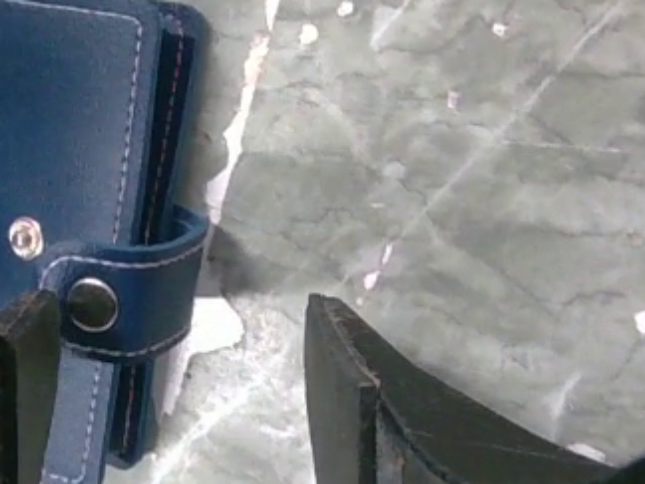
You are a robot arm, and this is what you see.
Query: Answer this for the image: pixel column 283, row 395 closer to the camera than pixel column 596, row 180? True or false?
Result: false
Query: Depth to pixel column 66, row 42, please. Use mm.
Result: 163 mm
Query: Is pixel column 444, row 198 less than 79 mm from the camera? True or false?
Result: false
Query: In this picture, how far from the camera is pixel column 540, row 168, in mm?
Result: 163 mm
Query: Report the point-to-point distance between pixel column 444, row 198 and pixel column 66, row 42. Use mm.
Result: 79 mm
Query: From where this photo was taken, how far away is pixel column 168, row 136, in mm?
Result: 171 mm
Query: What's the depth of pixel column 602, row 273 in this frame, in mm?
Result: 164 mm
